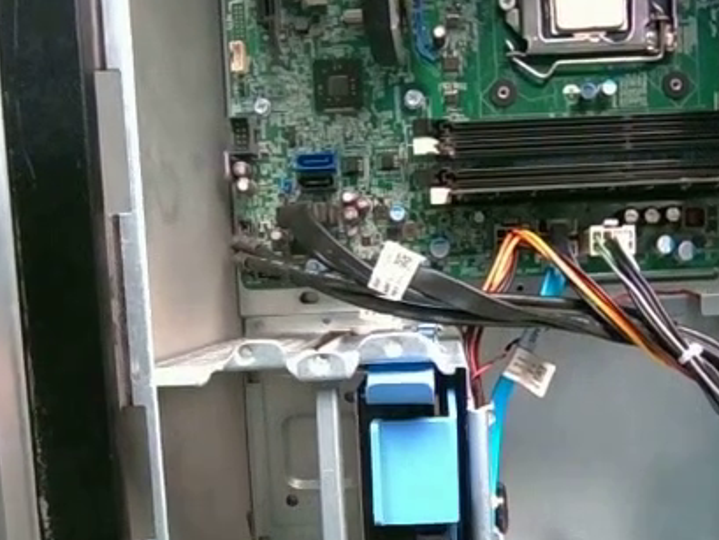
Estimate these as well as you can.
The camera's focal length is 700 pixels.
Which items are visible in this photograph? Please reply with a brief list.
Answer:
Motherboard, memory slots, processor socket, cables, white labels, blue plastic carrier, metal case
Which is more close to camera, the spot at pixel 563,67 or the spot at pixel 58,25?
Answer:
spot at pixel 58,25
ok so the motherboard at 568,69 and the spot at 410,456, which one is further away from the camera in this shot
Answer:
motherboard
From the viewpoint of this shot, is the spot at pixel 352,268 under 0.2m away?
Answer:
nope
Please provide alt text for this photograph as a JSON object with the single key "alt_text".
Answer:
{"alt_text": "Interior of an opened computer case, with a green circuit board at the top, bundled cables across the middle and a blue plastic part in a metal bay below."}
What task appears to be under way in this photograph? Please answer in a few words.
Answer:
Servicing or inspecting an opened computer
